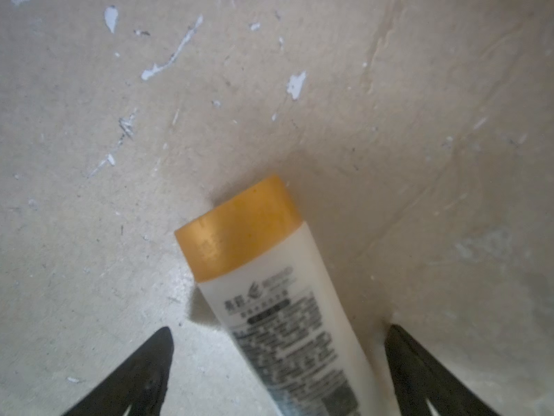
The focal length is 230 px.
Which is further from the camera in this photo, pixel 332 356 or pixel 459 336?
pixel 459 336

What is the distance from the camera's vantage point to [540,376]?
0.094m

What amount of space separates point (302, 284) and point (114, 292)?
0.302 feet

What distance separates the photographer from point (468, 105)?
0.257 ft

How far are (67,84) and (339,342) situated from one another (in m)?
0.134

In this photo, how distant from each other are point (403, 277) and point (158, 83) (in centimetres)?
11.8

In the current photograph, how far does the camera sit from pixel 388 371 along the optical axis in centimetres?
10.1

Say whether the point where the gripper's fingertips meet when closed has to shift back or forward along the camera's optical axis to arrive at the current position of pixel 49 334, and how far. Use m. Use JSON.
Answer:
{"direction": "forward", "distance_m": 0.023}

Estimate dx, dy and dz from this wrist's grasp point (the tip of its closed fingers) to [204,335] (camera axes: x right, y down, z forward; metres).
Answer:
(-0.034, 0.004, 0.012)

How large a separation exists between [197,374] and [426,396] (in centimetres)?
9.6

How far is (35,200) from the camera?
10.4cm

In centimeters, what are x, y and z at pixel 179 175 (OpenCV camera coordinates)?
(-3.9, -1.2, 9.4)

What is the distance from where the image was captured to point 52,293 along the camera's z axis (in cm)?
11.3

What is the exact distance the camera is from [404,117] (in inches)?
3.19

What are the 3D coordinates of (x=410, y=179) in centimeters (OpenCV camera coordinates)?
(4.9, -1.0, 8.5)

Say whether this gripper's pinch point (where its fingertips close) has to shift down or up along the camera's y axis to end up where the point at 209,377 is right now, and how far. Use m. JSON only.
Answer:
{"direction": "down", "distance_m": 0.025}

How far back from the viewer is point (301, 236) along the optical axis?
73 mm

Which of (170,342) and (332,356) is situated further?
(170,342)

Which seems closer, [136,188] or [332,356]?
[332,356]

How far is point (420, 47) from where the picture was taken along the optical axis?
7.7 cm

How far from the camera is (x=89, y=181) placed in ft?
0.325

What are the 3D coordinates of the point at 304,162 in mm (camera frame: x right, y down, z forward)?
(10, -16, 88)

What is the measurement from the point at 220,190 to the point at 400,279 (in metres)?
0.078

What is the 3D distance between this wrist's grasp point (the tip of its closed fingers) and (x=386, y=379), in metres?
0.051
